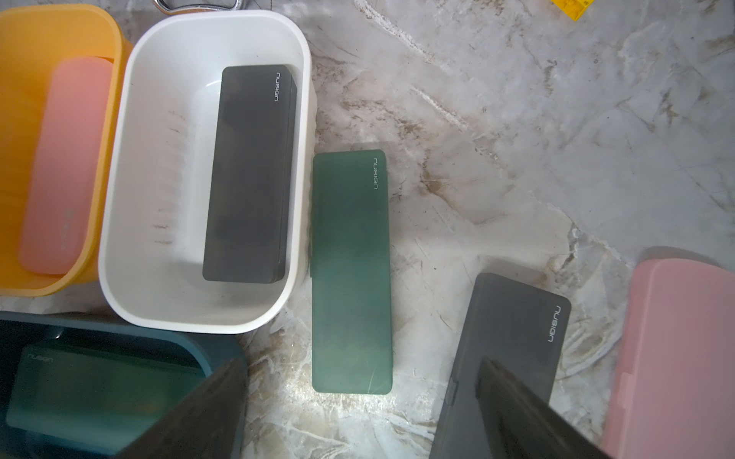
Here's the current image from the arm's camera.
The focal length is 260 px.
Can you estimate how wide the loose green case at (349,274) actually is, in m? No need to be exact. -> 0.07
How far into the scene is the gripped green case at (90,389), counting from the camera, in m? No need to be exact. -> 0.23
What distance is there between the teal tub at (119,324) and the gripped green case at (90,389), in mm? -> 91
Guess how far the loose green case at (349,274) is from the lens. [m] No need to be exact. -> 0.22
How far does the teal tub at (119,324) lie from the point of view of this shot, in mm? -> 198
